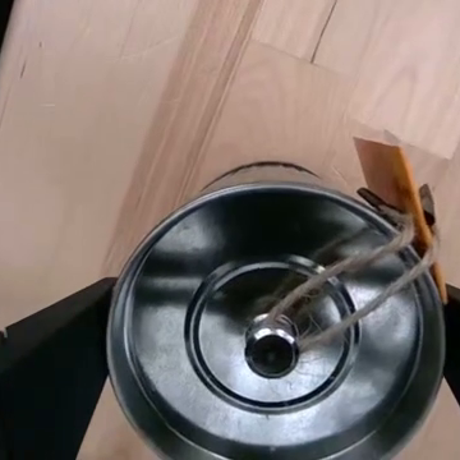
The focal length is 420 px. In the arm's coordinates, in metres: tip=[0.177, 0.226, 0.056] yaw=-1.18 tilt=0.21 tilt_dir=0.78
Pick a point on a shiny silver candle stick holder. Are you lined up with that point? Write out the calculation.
Shiny silver candle stick holder: pixel (276, 337)
Where the gripper would land: (277, 300)
Gap right in the image ≈ -0.001 m
Gap up in the image ≈ 0.000 m
Image right, in the arm's axes = (cos(yaw), sin(yaw)) = (cos(-1.18), sin(-1.18)) = (0.381, -0.925)
Image up, in the arm's axes = (-sin(yaw), cos(yaw)) = (0.925, 0.381)
Move = gap right × image right + gap up × image up = -0.001 × (0.381, -0.925) + 0.000 × (0.925, 0.381) = (0.000, 0.001) m
Goal = tip + move = (0.177, 0.226) + (0.000, 0.001) = (0.177, 0.227) m
Length of the move = √(0.000² + 0.001²) = 0.001 m
Lined up (within 0.02 m)? 0.001 < 0.02, so yes
